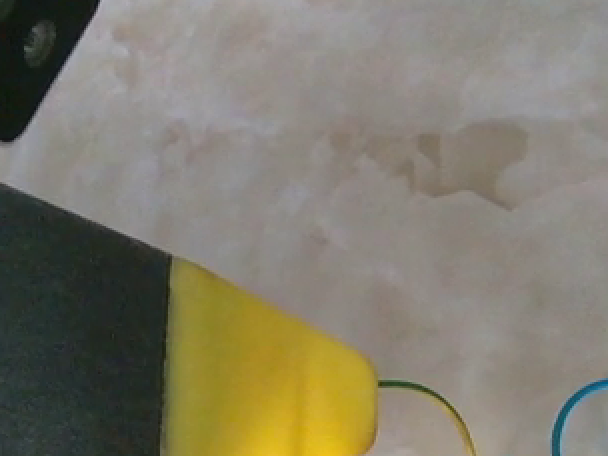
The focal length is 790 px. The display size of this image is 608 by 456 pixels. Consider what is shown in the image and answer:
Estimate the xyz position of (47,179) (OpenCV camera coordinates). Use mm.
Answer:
(-125, -23, 395)

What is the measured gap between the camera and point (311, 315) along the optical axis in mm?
250

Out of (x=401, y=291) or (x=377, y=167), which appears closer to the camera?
(x=401, y=291)

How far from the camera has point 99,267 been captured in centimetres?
10.1

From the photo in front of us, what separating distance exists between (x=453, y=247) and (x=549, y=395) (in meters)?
0.054

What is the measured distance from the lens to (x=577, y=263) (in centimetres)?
20.0

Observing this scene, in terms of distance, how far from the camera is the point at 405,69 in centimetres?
26.9

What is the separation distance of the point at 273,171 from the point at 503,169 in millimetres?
93

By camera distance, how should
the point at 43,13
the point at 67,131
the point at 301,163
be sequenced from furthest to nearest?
the point at 67,131 > the point at 301,163 > the point at 43,13

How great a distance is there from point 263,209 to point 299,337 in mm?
176

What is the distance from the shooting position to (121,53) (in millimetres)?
399

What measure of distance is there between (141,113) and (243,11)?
6.5cm

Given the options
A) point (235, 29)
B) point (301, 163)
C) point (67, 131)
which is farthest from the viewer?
point (67, 131)

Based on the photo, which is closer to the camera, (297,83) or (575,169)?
(575,169)

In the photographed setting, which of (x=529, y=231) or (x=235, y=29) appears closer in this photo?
(x=529, y=231)

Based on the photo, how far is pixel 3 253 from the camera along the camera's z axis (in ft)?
0.326

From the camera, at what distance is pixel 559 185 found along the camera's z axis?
21.3 centimetres

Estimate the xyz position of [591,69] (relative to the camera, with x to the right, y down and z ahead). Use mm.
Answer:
(80, -44, 222)

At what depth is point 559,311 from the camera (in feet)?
0.647

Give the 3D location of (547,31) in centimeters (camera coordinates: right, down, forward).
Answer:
(7.2, -5.8, 23.8)

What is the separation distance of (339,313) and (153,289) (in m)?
0.146

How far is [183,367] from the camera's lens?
0.099 metres
